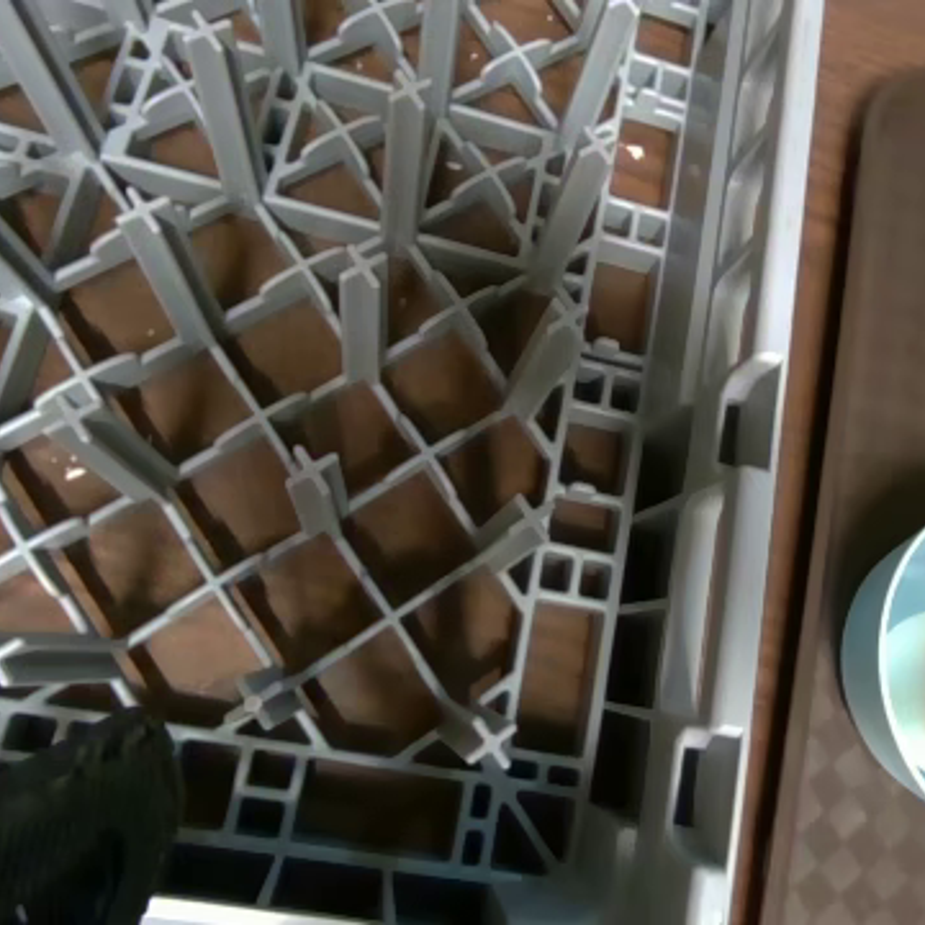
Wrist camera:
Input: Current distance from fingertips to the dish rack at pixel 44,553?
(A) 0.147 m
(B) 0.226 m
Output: (B)
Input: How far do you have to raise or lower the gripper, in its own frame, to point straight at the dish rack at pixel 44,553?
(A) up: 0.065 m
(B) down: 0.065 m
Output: (B)
